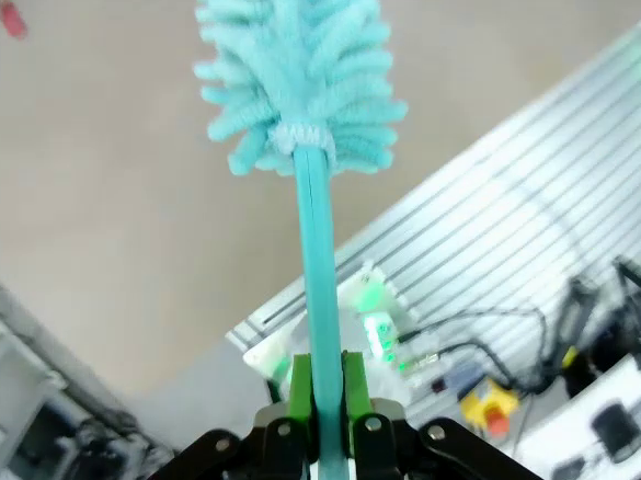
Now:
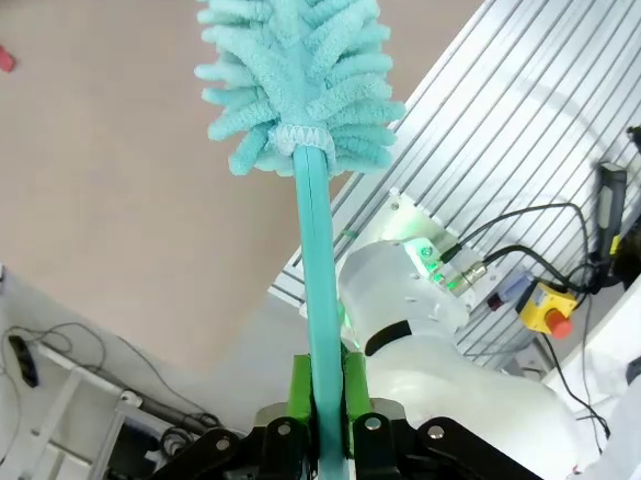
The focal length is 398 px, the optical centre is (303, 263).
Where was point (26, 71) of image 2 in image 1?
[34, 40]
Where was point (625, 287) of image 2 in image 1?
[569, 396]
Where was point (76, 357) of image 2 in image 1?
[11, 324]
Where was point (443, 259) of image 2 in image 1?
[399, 339]
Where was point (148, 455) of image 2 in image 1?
[63, 440]
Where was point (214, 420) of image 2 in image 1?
[132, 420]
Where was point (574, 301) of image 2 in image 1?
[516, 400]
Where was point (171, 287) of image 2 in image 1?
[124, 311]
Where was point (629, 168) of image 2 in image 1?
[603, 287]
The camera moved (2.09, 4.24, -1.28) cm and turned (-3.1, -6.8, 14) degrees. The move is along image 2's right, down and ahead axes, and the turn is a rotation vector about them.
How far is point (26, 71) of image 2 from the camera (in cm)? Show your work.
In image 1: (34, 40)
Lens distortion: too large to triangulate
Estimated depth ≈ 31.3 cm
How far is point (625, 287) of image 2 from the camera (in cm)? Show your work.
In image 1: (569, 396)
Lens distortion: too large to triangulate
Estimated depth ≈ 53.0 cm
